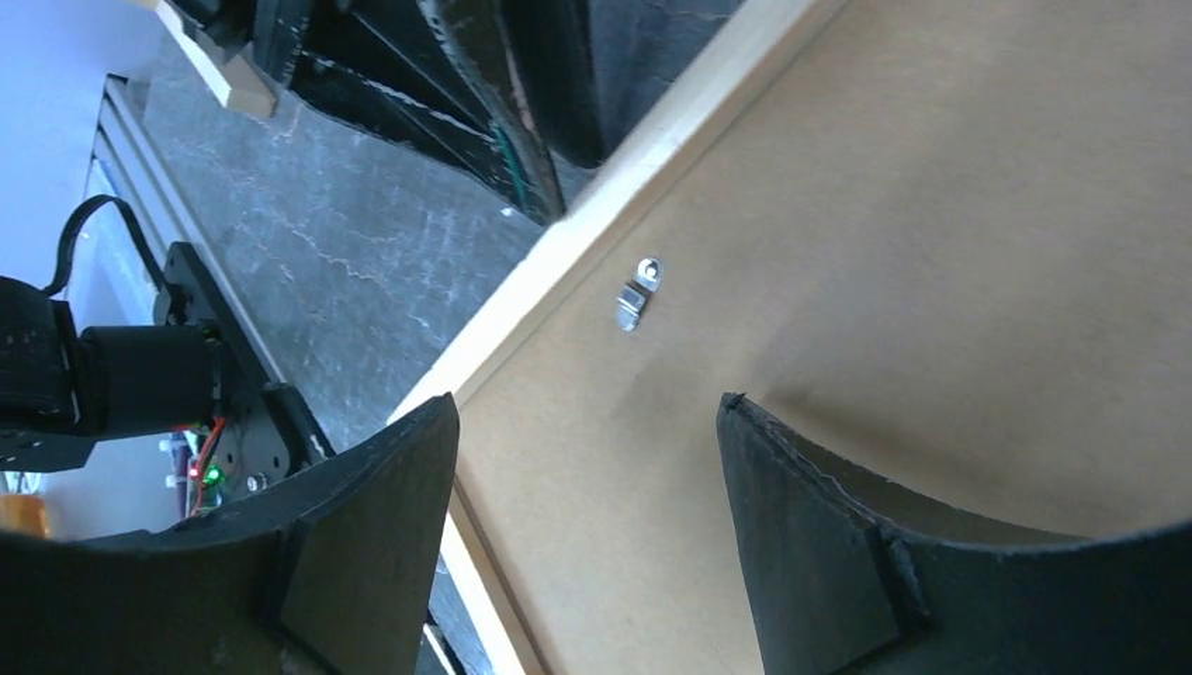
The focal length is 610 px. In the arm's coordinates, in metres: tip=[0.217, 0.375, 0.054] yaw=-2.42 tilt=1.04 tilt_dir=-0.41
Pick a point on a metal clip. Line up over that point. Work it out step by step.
Metal clip: pixel (638, 288)
Spot straight below the gripper: (658, 397)
Error right in the picture ≈ -0.006 m
Error up in the picture ≈ 0.032 m
Picture right, in the arm's axes = (cos(yaw), sin(yaw)) = (cos(-2.42), sin(-2.42)) = (-0.751, -0.661)
Picture up, in the arm's axes = (-sin(yaw), cos(yaw)) = (0.661, -0.751)
Move = error right × picture right + error up × picture up = -0.006 × (-0.751, -0.661) + 0.032 × (0.661, -0.751) = (0.026, -0.020) m
New position = tip + move = (0.217, 0.375) + (0.026, -0.020) = (0.243, 0.355) m
Length of the move = √(0.026² + (-0.020)²) = 0.033 m
Lined up before the move (within 0.02 m)? 0.033 ≥ 0.02, so no
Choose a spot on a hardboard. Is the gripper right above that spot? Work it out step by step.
Hardboard: pixel (921, 238)
Spot straight below the gripper: (658, 397)
Error right in the picture ≈ 0.069 m
Error up in the picture ≈ 0.039 m
Picture right, in the arm's axes = (cos(yaw), sin(yaw)) = (cos(-2.42), sin(-2.42)) = (-0.751, -0.661)
Picture up, in the arm's axes = (-sin(yaw), cos(yaw)) = (0.661, -0.751)
Move = error right × picture right + error up × picture up = 0.069 × (-0.751, -0.661) + 0.039 × (0.661, -0.751) = (-0.026, -0.075) m
New position = tip + move = (0.217, 0.375) + (-0.026, -0.075) = (0.191, 0.300) m
Length of the move = √((-0.026)² + (-0.075)²) = 0.079 m
Lined up (within 0.02 m)? 0.079 ≥ 0.02, so no
